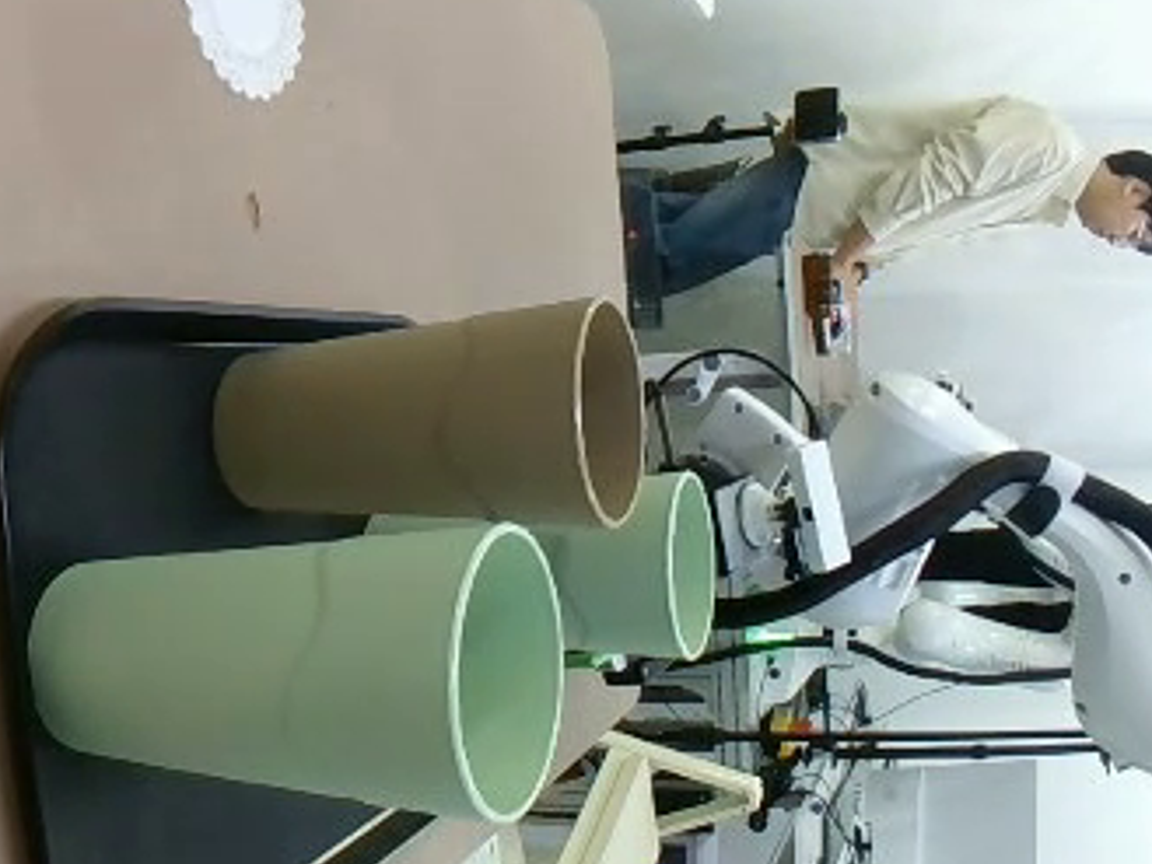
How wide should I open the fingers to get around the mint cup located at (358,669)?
The true width of the mint cup located at (358,669) is 6.7 cm.

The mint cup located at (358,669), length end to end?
A ruler laid along the mint cup located at (358,669) would read about 16.6 cm.

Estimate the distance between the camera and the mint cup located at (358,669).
The mint cup located at (358,669) lies at roughly 32.0 cm from the camera.

